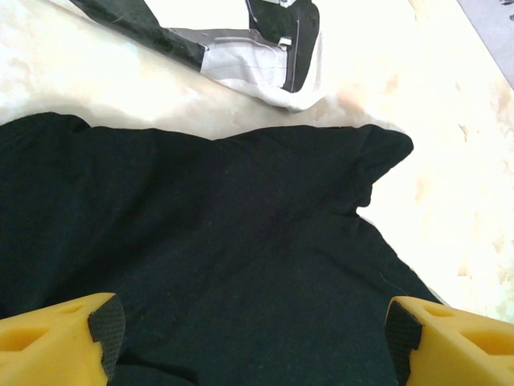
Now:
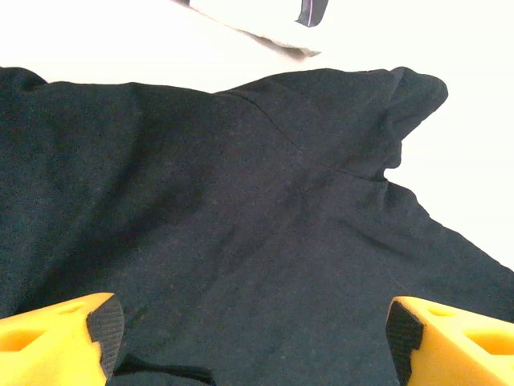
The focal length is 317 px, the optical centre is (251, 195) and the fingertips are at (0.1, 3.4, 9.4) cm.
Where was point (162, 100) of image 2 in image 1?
[174, 143]
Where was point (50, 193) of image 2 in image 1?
[83, 208]
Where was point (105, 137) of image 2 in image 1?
[128, 168]
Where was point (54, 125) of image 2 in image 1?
[92, 158]
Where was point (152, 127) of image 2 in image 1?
[165, 162]
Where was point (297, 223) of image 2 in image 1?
[279, 248]
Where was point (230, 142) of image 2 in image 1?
[224, 178]
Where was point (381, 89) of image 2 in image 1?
[351, 142]
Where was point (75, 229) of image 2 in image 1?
[97, 239]
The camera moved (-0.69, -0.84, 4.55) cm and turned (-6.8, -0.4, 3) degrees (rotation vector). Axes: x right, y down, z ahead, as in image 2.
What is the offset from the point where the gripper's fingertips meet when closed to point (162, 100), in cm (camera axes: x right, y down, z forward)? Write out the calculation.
Same point in image 1: (174, 143)
Lens distortion: small
Without the rotation = (174, 143) rotated by (6.8, 0.4, -3) degrees = (171, 108)
Parallax in x = 171 - 162 = 9 px, too small to triangulate
Depth ≈ 17.1 cm
Right of the camera = (x - centre x) * depth / focal length = (162 - 251) * 17.1 / 317 = -4.8 cm
Down from the camera = (y - centre y) * depth / focal length = (100 - 195) * 17.1 / 317 = -5.1 cm
From the fingertips = (right, down, depth) - fingertips = (-4.8, -5.1, 17.1) - (0.1, 3.4, 9.4) = (-4.9, -8.5, 7.7) cm
Between the fingers? no
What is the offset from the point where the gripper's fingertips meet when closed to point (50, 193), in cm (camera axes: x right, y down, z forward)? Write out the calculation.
Same point in image 1: (83, 208)
Lens distortion: small
Without the rotation = (83, 208) rotated by (6.8, 0.4, -3) degrees = (86, 179)
Parallax in x = 86 - 50 = 36 px
Pixels from centre = 86 - 251 = -165 px
Depth = (focal length * move right - pixels from centre * move ahead) / parallax = (317 * (-0.69) - (-165) * 4.55) / 36 = (-218.73 - (-750.75)) / 36 = 532.02 / 36 = 14.8 cm
Right of the camera = (x - centre x) * depth / focal length = (50 - 251) * 14.8 / 317 = -9.4 cm
Down from the camera = (y - centre y) * depth / focal length = (193 - 195) * 14.8 / 317 = -0.1 cm
From the fingertips = (right, down, depth) - fingertips = (-9.4, -0.1, 14.8) - (0.1, 3.4, 9.4) = (-9.5, -3.5, 5.4) cm
Between the fingers? no
